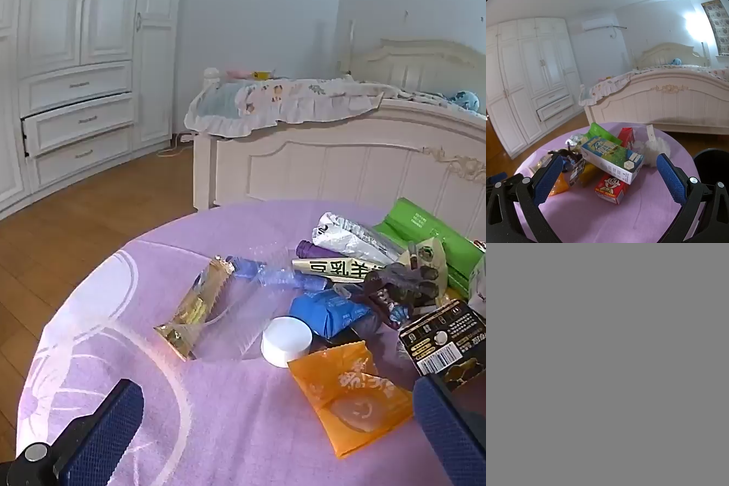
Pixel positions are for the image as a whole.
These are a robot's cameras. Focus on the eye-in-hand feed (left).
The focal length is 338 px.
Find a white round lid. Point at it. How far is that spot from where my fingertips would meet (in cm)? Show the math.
Where the fingertips would meet: at (278, 375), depth ~ 13.1 cm
White round lid: at (286, 340), depth ~ 21.7 cm
Forward = object depth - fingertip depth = 21.7 - 13.1 = 8.6 cm
Right of the fingertips ~ 0.5 cm
Down from the fingertips ~ 0.0 cm
Straight-line distance = sqrt(forward**2 + right**2 + down**2) = sqrt(8.6**2 + 0.5**2 + 0.0**2) = 8.6 cm
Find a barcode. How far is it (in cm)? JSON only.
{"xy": [453, 346], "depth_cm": 20.0}
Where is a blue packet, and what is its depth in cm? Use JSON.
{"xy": [327, 313], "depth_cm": 22.6}
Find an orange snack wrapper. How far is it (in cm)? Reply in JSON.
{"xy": [349, 403], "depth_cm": 18.9}
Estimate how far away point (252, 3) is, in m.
2.034
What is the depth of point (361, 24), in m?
2.270
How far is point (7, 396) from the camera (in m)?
0.660
